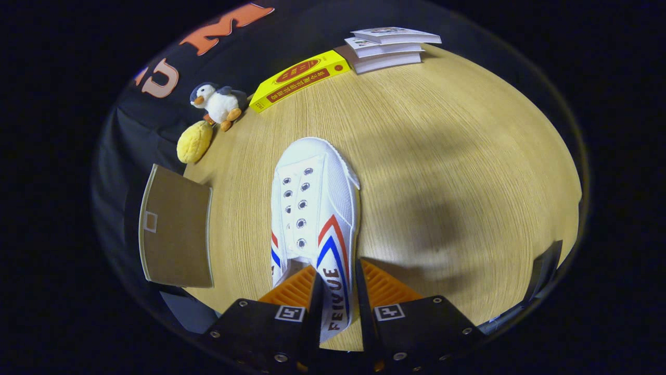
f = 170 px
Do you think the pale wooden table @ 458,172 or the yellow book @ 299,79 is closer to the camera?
pale wooden table
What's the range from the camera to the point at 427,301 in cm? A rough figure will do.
6
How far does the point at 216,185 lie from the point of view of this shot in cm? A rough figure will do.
32
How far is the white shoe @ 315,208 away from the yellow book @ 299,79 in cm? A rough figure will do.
35
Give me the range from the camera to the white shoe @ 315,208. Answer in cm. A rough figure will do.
14
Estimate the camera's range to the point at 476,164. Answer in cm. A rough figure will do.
14
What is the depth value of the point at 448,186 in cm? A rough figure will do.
14
